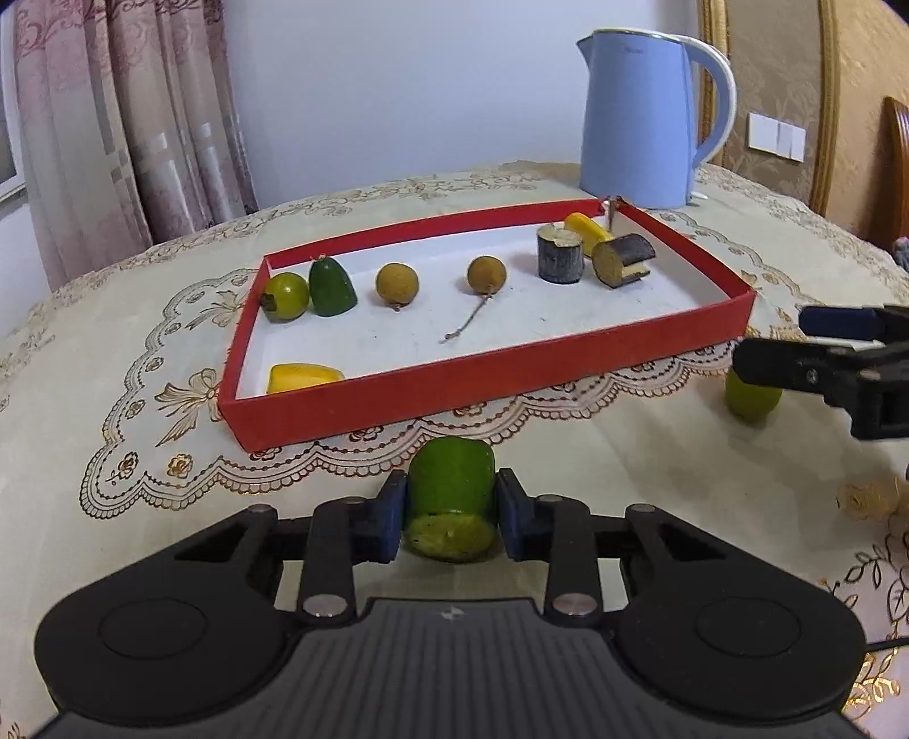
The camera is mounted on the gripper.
Q: Looking at this photo, what's the depth of the red tray at (x=396, y=393) in inches? Round it. Answer in a sentence.
A: In this image, the depth of the red tray at (x=396, y=393) is roughly 8 inches.
Q: Looking at this photo, what's the depth of the green fruit chunk at (x=333, y=293) in inches? Round it. Answer in a sentence.
A: In this image, the depth of the green fruit chunk at (x=333, y=293) is roughly 11 inches.
Q: Looking at this photo, what's the depth of the small green round fruit at (x=753, y=403) in inches? Round it. Answer in a sentence.
A: In this image, the depth of the small green round fruit at (x=753, y=403) is roughly 7 inches.
Q: Looking at this photo, what's the depth of the light blue kettle at (x=642, y=155) in inches? Round it. Answer in a sentence.
A: In this image, the depth of the light blue kettle at (x=642, y=155) is roughly 17 inches.
Q: will need to grip the green fruit chunk at (x=333, y=293), how wide is it
In inches, please. Round it. Answer in a sentence.
A: The width of the green fruit chunk at (x=333, y=293) is 1 inch.
Q: Report the point-to-point distance between the green fruit chunk at (x=333, y=293) and the red tray at (x=396, y=393). In inches, please. Round it. Answer in a sentence.
A: The estimated distance from the red tray at (x=396, y=393) to the green fruit chunk at (x=333, y=293) is 5 inches.
